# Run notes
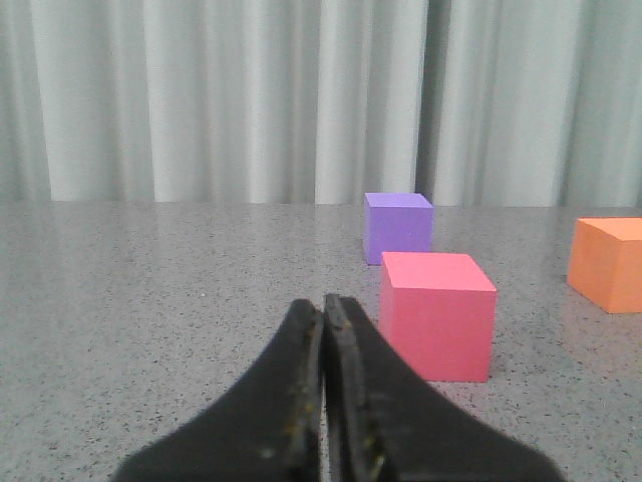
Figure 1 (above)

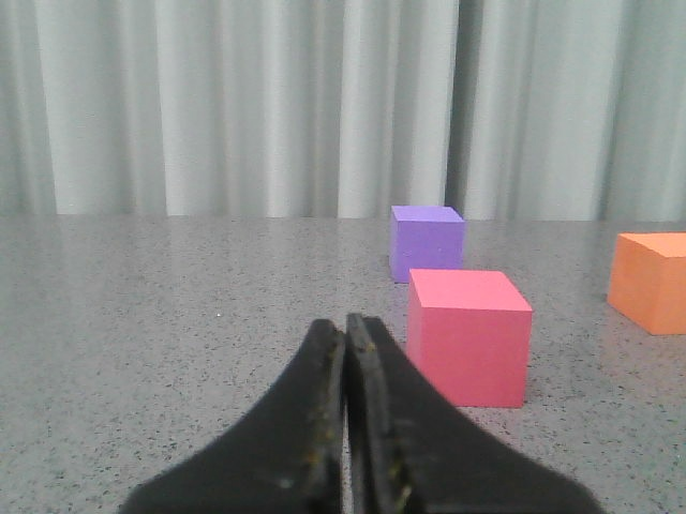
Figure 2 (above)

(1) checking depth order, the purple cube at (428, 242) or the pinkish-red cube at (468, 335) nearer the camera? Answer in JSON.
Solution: {"estimate": "pinkish-red cube"}
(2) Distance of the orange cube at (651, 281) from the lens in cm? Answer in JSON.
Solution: {"estimate_cm": 38.9}
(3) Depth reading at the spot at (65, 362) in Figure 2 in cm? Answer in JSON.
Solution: {"estimate_cm": 33.6}
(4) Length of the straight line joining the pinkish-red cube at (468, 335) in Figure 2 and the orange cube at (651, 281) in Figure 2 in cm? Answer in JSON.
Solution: {"estimate_cm": 19.0}
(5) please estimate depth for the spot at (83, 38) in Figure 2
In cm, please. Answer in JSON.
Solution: {"estimate_cm": 65.7}
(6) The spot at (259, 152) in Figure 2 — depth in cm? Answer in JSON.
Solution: {"estimate_cm": 70.0}
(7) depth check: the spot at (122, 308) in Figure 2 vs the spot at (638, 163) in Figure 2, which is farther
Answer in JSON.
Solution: {"estimate": "spot at (638, 163) in Figure 2"}
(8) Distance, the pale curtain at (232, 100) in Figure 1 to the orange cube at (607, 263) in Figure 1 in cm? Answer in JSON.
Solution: {"estimate_cm": 50.0}
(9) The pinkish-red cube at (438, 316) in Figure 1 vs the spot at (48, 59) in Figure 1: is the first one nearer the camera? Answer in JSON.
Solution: {"estimate": true}
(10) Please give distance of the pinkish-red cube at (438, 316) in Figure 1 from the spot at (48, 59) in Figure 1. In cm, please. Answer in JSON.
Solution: {"estimate_cm": 61.5}
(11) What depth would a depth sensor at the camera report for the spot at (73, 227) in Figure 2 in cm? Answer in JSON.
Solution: {"estimate_cm": 64.3}
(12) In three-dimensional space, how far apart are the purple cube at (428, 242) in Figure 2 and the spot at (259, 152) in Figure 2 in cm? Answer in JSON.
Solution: {"estimate_cm": 31.8}
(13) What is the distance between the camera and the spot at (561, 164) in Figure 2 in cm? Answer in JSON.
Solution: {"estimate_cm": 71.9}
